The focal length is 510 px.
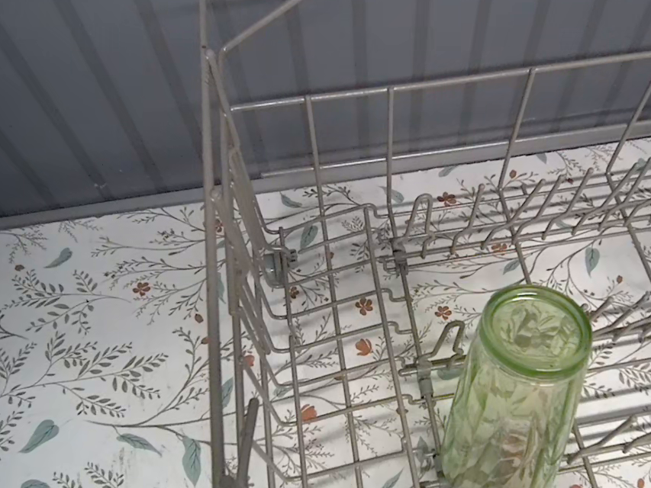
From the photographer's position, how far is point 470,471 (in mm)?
308

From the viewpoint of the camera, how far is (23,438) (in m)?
0.445

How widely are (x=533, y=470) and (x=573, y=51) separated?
0.405 m

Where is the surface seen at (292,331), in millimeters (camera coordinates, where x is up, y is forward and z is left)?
(-75, 459, 27)

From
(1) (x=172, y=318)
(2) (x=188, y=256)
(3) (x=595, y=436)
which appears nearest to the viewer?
(3) (x=595, y=436)

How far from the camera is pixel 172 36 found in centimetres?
47.1

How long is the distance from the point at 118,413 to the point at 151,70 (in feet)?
0.918

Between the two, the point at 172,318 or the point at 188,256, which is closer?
the point at 172,318

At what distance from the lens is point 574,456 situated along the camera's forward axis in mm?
347

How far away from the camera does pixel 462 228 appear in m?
0.506

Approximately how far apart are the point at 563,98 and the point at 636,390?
0.308 m

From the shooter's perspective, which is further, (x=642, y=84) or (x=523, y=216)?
(x=642, y=84)

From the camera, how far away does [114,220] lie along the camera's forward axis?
56.1 cm

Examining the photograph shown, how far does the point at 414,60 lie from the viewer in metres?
0.509

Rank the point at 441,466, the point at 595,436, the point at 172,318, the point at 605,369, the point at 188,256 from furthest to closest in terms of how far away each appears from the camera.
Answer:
the point at 188,256, the point at 172,318, the point at 605,369, the point at 595,436, the point at 441,466

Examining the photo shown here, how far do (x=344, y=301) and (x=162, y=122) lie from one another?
0.788ft

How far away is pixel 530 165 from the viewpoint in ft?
1.820

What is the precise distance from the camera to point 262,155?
0.582 metres

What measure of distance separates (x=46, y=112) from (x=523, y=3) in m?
0.440

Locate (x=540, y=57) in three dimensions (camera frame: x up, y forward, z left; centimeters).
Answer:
(17.3, 52.0, -21.9)

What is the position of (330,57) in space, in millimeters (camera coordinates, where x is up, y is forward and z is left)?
(157, 500, -9)

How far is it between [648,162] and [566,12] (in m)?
0.158
